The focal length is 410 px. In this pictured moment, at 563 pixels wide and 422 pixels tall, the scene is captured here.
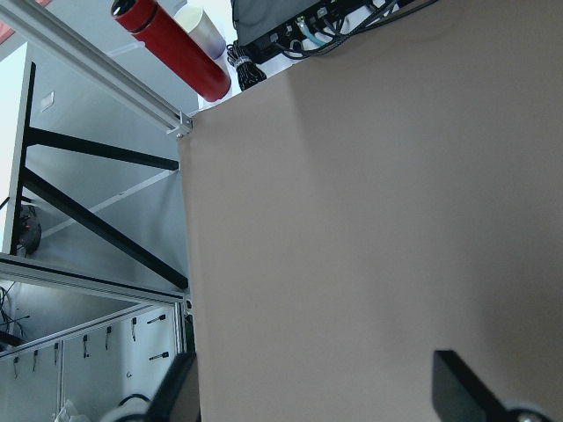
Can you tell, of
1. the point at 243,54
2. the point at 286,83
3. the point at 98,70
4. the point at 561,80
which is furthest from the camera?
the point at 243,54

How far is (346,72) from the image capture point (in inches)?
22.28

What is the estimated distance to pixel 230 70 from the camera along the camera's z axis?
0.768m

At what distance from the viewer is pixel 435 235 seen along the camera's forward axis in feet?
1.475

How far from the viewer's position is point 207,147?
646mm

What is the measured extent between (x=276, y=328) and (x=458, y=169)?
28.3 centimetres

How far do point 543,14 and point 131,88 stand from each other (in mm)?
516

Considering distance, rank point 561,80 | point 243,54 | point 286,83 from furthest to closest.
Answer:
point 243,54 > point 286,83 > point 561,80

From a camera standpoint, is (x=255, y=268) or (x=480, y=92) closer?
(x=480, y=92)

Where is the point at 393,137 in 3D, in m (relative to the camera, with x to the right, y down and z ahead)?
(0.139, -0.094, 0.511)

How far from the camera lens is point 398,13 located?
0.545 metres

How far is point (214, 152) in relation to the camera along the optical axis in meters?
0.638

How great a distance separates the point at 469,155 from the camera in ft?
1.515

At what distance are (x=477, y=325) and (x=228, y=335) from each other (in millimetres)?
293

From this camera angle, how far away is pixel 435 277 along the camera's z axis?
43.4cm

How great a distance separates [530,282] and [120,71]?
1.768 ft

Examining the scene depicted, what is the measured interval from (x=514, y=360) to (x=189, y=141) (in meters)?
0.528

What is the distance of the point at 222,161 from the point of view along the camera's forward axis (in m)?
0.626

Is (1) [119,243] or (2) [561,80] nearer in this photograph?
(2) [561,80]

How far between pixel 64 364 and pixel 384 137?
1.768 metres

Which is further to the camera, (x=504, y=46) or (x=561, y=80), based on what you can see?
(x=504, y=46)

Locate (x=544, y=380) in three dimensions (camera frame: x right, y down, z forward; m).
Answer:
(0.231, 0.147, 0.358)

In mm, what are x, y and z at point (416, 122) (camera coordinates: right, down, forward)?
(165, -111, 502)
